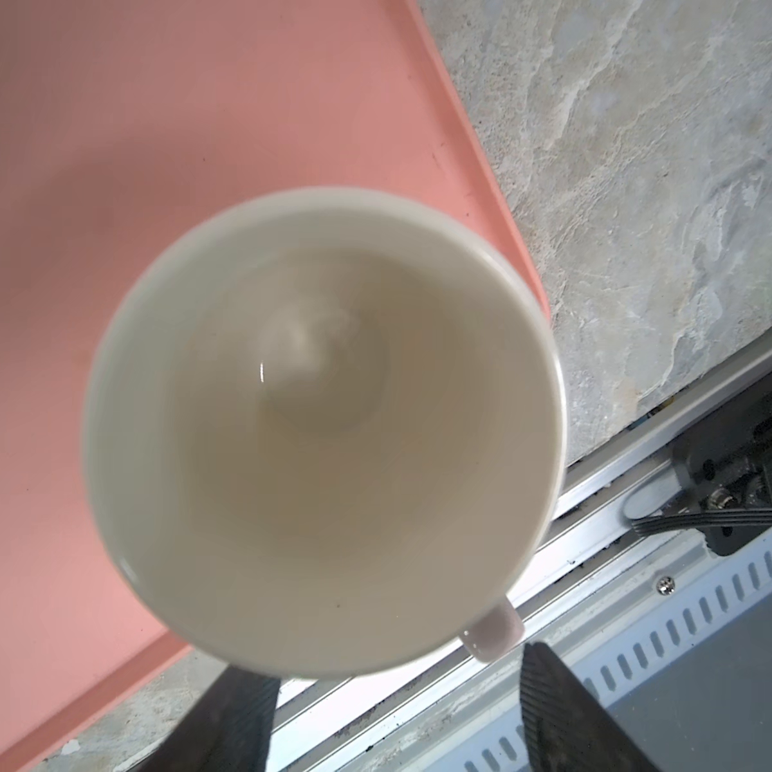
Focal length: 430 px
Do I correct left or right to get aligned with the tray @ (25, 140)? For the tray @ (25, 140), it's left.
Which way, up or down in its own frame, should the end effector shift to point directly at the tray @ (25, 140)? It's up.
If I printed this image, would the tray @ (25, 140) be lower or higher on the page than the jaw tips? In the image, the tray @ (25, 140) appears higher than the jaw tips.
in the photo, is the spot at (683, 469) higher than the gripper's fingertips Yes.
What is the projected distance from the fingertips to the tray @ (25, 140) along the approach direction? 4.0 in or so.
